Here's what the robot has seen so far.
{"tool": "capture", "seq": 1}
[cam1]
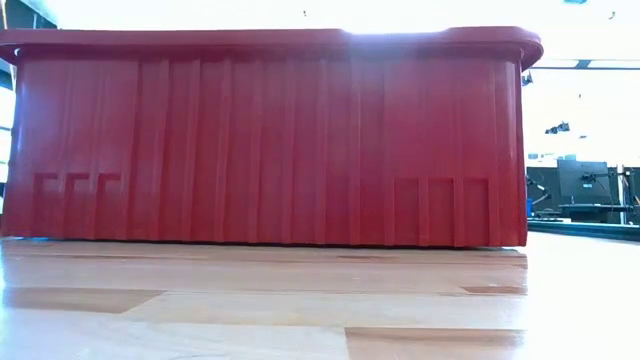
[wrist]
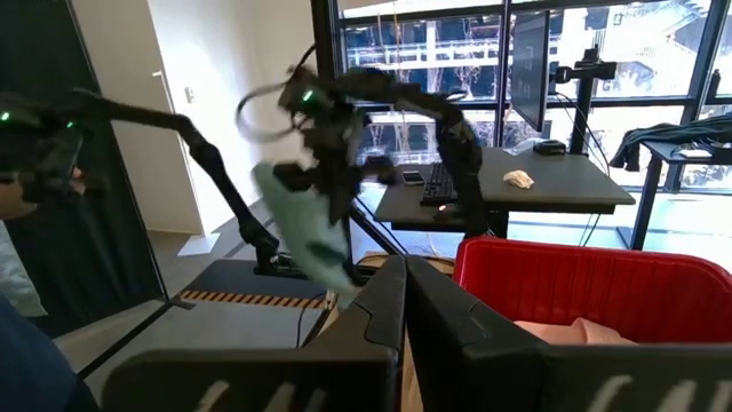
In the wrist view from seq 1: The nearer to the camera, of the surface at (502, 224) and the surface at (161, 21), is the surface at (502, 224).
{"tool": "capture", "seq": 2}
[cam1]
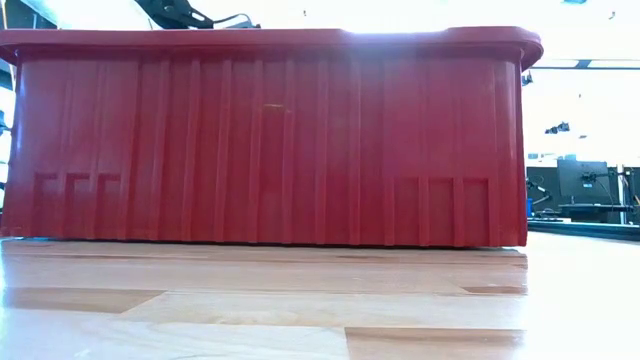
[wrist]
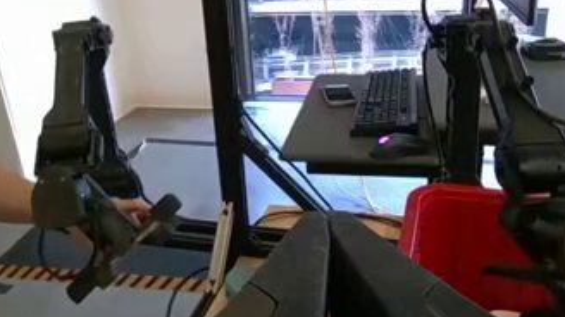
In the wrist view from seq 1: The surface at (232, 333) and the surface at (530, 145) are two hundred centimetres apart.
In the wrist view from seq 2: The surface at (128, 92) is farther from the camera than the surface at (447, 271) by three hundred forty-two centimetres.
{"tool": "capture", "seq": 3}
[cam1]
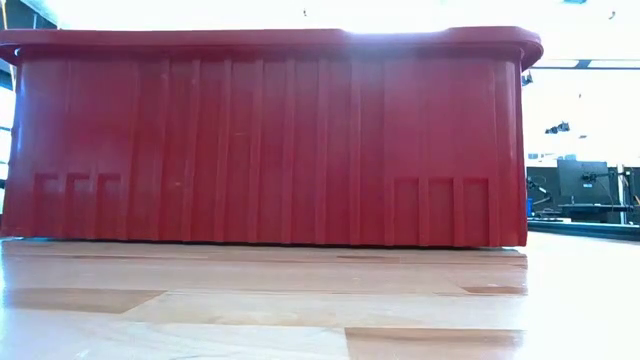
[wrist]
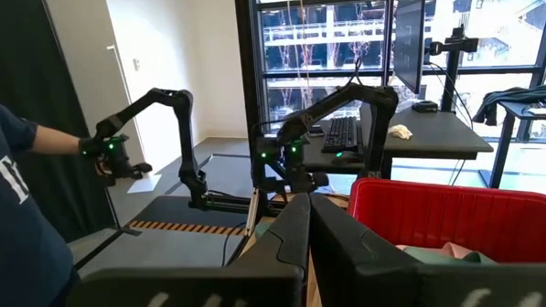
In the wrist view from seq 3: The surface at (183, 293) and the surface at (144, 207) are three hundred twenty-seven centimetres apart.
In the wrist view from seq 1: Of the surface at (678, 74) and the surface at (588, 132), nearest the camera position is the surface at (588, 132).
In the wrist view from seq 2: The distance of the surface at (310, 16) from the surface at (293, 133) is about two hundred seventy-eight centimetres.
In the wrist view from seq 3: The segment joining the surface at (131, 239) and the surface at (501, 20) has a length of four hundred forty-six centimetres.
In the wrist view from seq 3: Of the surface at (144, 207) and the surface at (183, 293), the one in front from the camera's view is the surface at (183, 293).
